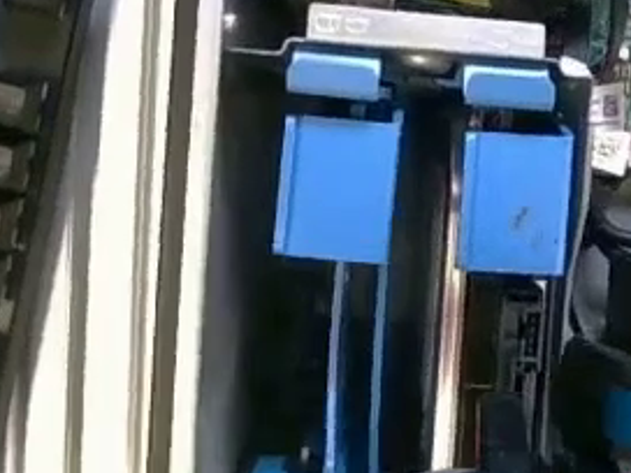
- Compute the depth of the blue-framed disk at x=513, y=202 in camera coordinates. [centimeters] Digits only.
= 17.0
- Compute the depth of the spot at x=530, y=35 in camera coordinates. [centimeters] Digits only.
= 16.5
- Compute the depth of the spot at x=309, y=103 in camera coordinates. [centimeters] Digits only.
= 18.1
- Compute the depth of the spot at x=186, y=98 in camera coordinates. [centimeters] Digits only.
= 15.8
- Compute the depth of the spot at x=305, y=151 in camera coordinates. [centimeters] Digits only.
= 17.1
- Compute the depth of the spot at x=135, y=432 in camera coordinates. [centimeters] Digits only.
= 34.6
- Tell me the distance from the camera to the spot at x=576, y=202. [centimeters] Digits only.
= 17.3
